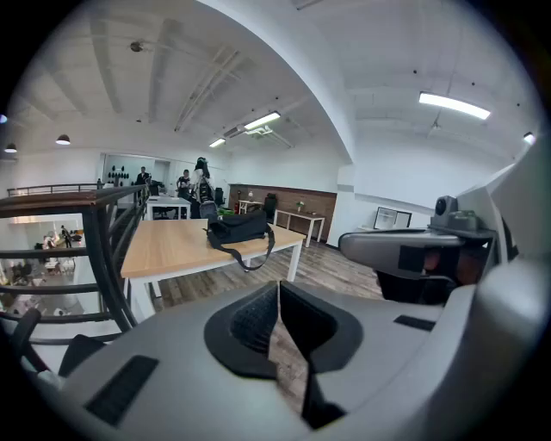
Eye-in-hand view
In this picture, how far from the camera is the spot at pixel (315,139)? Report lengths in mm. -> Approximately 3363 millimetres.
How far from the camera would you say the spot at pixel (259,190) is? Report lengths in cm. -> Approximately 492.4 centimetres.
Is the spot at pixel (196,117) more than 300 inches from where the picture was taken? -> No.
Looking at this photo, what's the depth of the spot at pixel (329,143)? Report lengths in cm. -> Approximately 313.4 centimetres.
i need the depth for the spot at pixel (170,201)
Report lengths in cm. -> Approximately 208.6 centimetres.
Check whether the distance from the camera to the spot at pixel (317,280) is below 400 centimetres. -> Yes.
